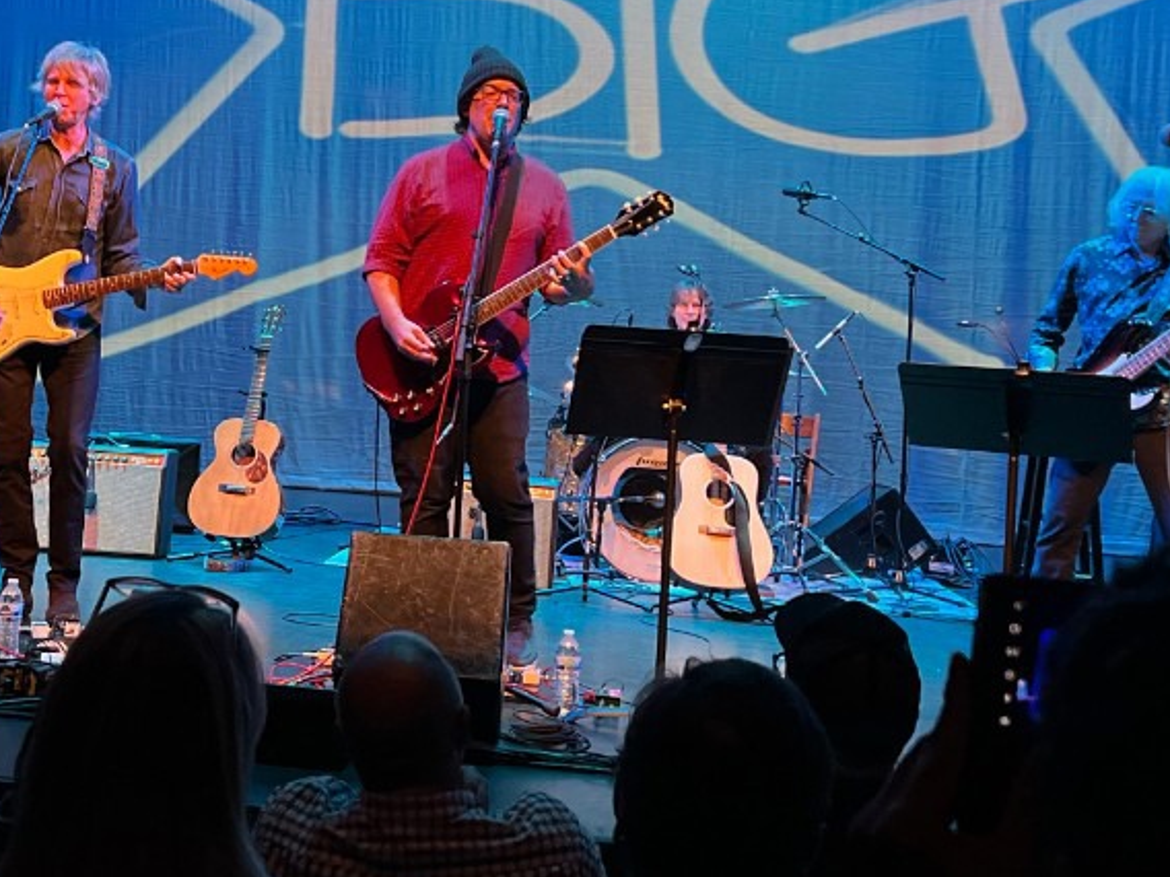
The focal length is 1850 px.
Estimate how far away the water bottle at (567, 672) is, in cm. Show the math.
Edges: (565, 629), (567, 713)
Actual size ≈ 28.5 cm
Size in the image = √((567 − 565)² + (713 − 629)²) = 84 px
Depth = focal length × actual size ÷ size in the image = 1850 × 28.5 ÷ 84 = 627.7 cm
